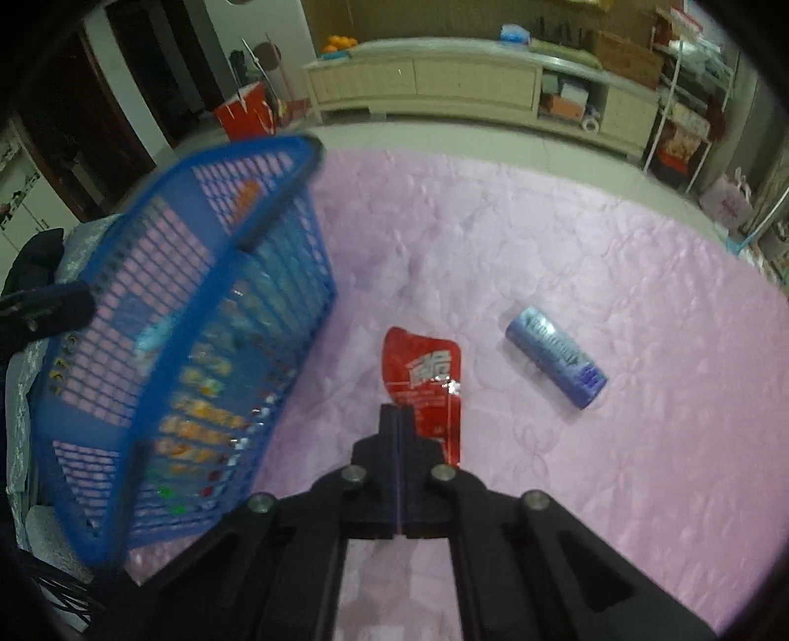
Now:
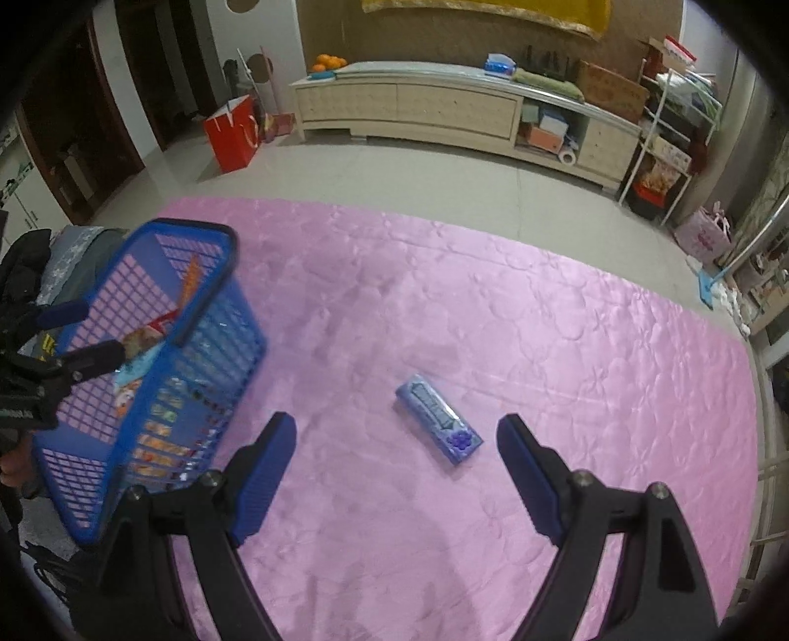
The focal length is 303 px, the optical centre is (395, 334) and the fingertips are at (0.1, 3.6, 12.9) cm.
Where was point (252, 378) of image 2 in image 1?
[321, 329]
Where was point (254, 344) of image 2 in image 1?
[323, 286]
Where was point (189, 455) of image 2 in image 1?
[242, 429]
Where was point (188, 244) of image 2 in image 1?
[240, 168]
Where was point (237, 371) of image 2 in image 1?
[306, 315]
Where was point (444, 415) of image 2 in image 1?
[567, 349]
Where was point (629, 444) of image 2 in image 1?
[720, 381]
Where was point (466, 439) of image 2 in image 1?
[593, 375]
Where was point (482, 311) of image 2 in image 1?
[571, 248]
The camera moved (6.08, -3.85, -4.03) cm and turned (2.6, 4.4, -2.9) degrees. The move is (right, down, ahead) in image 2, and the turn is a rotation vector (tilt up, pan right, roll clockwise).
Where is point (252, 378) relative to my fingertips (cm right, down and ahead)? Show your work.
Same point in image 1: (321, 329)
Lens distortion: too large to triangulate
Depth by eye: about 26.2 cm
Right of the camera: about -13.6 cm
Down from the camera: about 4.2 cm
From the fingertips = (right, down, depth) - fingertips = (-13.6, 4.2, 26.2) - (0.1, 3.6, 12.9) = (-13.7, 0.6, 13.3) cm
Between the fingers? no
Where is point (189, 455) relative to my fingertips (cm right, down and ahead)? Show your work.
Same point in image 1: (242, 429)
Lens distortion: too large to triangulate
Depth by eye: about 18.5 cm
Right of the camera: about -16.4 cm
Down from the camera: about 9.6 cm
From the fingertips = (right, down, depth) - fingertips = (-16.4, 9.6, 18.5) - (0.1, 3.6, 12.9) = (-16.5, 6.0, 5.6) cm
Between the fingers? no
